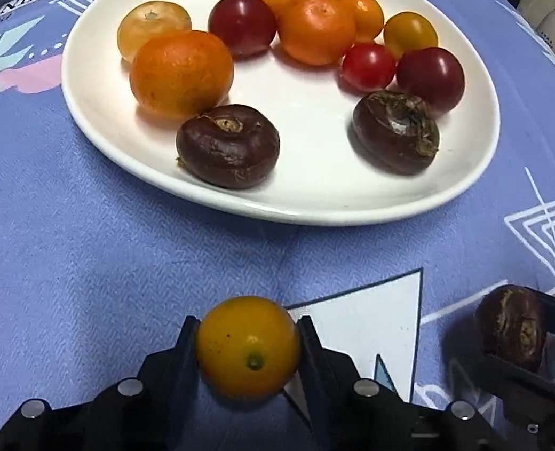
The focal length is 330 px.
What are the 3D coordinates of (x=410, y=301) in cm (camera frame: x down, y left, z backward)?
(3.3, -6.1, -13.8)

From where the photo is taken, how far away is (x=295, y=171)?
0.478ft

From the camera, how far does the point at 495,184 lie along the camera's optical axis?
170 millimetres

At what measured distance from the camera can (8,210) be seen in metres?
0.130

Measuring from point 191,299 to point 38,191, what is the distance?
101 millimetres

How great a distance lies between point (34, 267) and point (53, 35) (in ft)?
0.645

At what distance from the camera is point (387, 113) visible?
135 millimetres

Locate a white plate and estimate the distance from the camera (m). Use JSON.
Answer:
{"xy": [321, 210], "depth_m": 0.108}

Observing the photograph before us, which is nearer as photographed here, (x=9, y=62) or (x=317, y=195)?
(x=317, y=195)

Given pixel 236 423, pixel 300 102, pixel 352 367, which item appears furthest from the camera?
pixel 300 102

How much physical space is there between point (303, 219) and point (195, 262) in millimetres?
53

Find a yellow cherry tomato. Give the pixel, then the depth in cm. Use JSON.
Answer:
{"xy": [247, 347], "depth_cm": 8.9}

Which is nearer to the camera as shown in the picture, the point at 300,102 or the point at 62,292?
the point at 62,292

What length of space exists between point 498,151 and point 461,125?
0.049 meters

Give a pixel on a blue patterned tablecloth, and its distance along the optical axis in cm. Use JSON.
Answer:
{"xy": [38, 242], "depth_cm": 12.6}

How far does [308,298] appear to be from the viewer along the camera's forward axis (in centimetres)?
13.3

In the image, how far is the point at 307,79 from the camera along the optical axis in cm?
17.1

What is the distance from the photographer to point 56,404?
10.0 cm

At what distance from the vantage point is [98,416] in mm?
58

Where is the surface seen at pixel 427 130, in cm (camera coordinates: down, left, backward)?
(-4.3, -6.8, -13.4)
